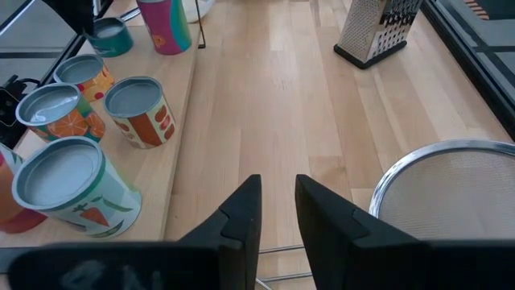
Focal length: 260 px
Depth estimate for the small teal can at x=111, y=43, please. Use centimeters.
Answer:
About 40.4 cm
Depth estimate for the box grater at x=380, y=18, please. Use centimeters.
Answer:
About 38.9 cm
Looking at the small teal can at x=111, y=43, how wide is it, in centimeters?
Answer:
About 5.9 cm
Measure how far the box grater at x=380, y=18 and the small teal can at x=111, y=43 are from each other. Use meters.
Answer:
About 0.416 m
